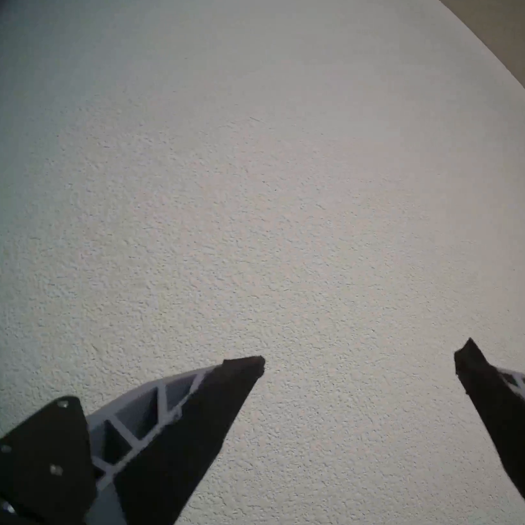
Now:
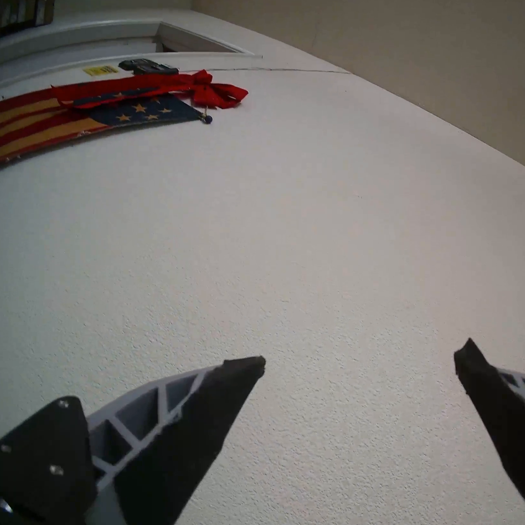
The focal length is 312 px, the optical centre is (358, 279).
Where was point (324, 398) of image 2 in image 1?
[269, 231]
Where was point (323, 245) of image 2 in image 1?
[318, 85]
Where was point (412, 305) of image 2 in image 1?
[402, 182]
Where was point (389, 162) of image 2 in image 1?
[418, 49]
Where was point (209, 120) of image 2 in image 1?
out of view
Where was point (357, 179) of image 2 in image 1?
[378, 47]
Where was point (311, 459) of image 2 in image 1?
[232, 289]
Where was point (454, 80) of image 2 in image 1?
[508, 8]
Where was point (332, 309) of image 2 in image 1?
[308, 148]
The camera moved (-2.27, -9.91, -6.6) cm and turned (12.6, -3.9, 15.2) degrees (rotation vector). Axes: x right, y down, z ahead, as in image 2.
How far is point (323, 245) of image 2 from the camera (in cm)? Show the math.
Match in image 1: (318, 85)
Lens distortion: too large to triangulate
Depth ≈ 55.2 cm
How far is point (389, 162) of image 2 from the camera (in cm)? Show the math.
Match in image 1: (418, 49)
Lens distortion: too large to triangulate
Depth ≈ 94.2 cm
